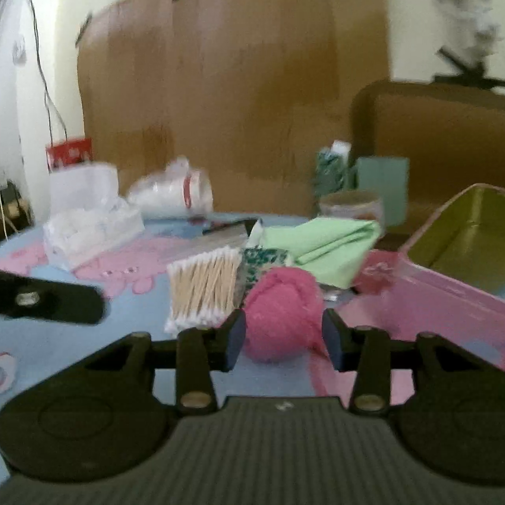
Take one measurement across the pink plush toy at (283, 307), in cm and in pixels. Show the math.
Actual size ≈ 5.8 cm
Endpoints: (283, 267), (284, 358)
Apparent size = √((284 − 283)² + (358 − 267)²) = 91 px
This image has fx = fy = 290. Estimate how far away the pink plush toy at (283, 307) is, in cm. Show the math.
Depth = focal length × actual size ÷ apparent size = 290 × 5.8 ÷ 91 = 18.5 cm
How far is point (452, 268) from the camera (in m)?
0.277
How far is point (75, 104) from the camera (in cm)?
59.1
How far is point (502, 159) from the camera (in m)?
0.370
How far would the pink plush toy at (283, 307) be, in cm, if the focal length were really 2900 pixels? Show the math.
Depth = focal length × actual size ÷ apparent size = 2900 × 5.8 ÷ 91 = 184.8 cm
